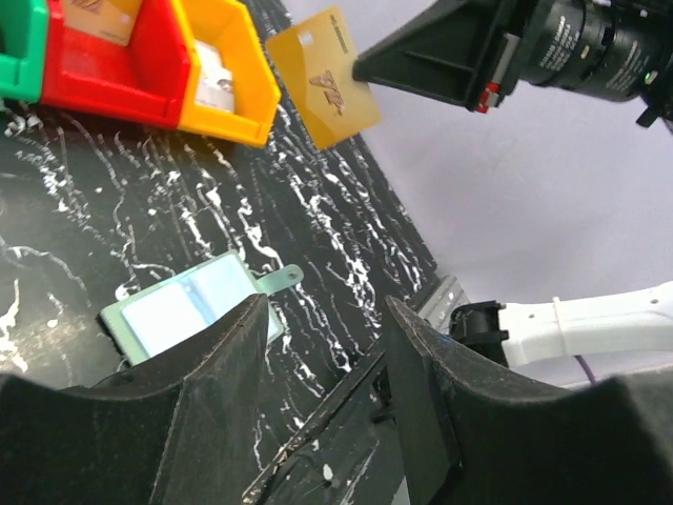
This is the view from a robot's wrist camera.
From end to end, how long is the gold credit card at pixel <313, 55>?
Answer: Approximately 82 millimetres.
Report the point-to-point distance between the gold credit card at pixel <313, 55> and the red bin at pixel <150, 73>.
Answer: Approximately 235 millimetres.
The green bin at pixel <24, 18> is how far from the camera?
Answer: Approximately 307 millimetres.
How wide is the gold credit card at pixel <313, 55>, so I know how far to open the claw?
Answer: Approximately 47 millimetres.
